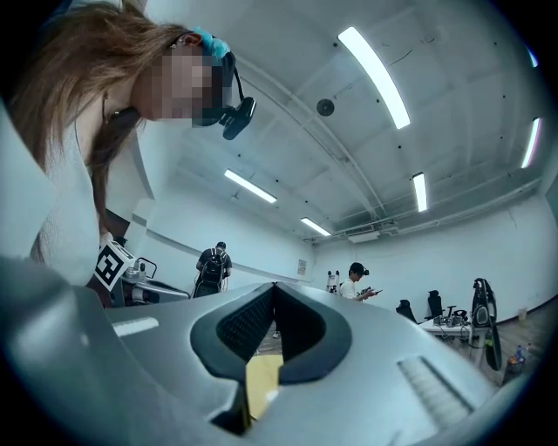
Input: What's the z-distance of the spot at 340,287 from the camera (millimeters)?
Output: 1492
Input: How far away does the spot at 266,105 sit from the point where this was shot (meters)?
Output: 1.544
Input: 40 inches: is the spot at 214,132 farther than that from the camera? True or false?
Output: true
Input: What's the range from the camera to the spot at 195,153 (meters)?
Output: 2.543
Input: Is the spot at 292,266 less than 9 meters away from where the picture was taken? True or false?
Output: true
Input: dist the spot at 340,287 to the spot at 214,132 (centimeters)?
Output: 328.5
